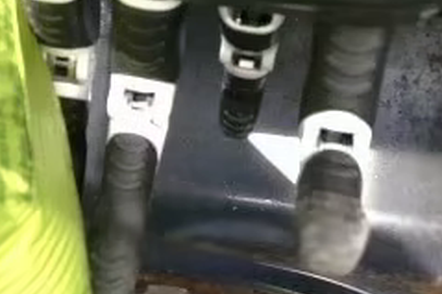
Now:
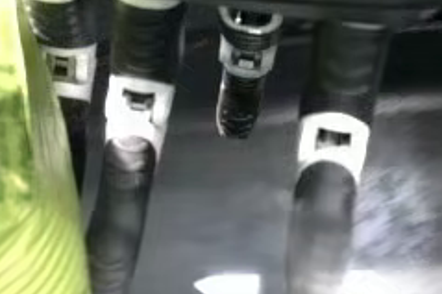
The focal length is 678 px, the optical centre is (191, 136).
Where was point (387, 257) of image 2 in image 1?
[394, 140]
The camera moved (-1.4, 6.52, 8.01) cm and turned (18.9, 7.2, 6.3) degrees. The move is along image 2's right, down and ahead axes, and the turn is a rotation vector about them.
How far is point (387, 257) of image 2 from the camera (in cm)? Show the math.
In image 1: (394, 140)
Lens distortion: too large to triangulate
Estimated depth ≈ 31.3 cm
